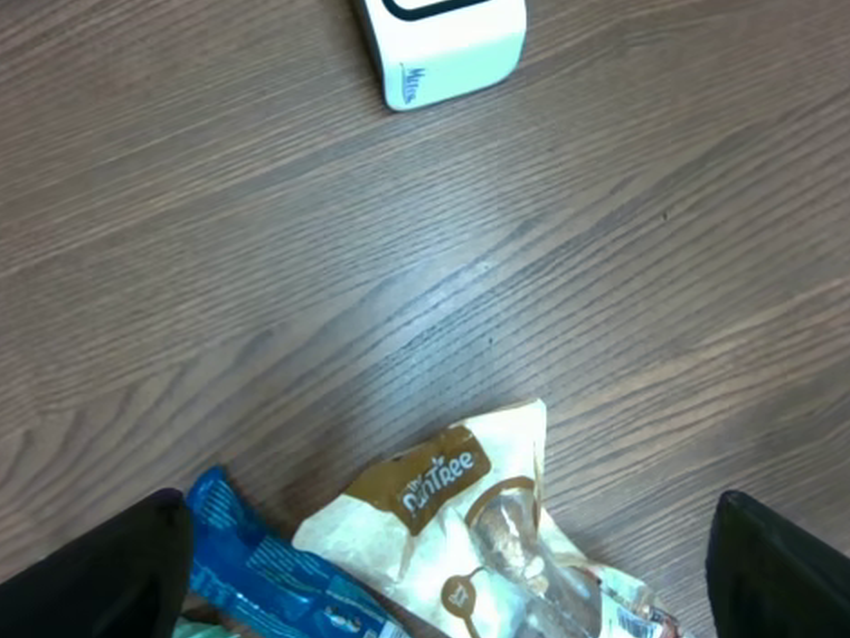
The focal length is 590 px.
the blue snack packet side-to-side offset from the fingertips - 9.2 centimeters to the left
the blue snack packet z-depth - 30.6 centimeters
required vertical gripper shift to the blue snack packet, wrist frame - 18.8 centimeters down
